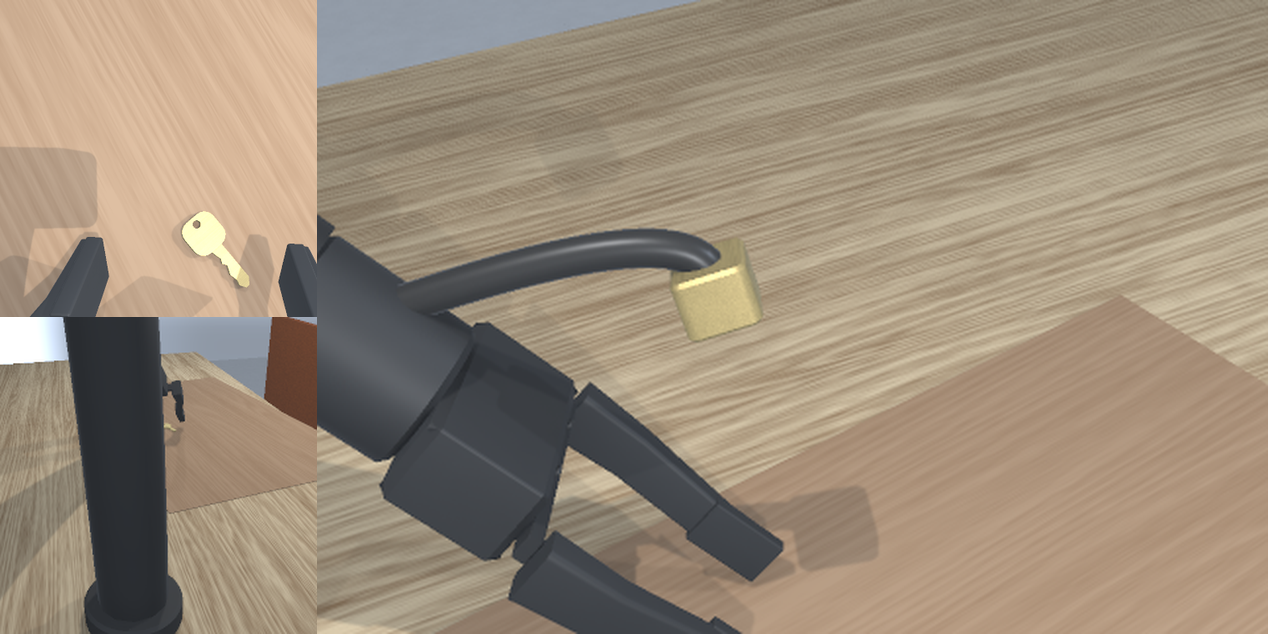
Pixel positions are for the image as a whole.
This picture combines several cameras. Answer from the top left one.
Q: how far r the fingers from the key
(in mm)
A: 21 mm
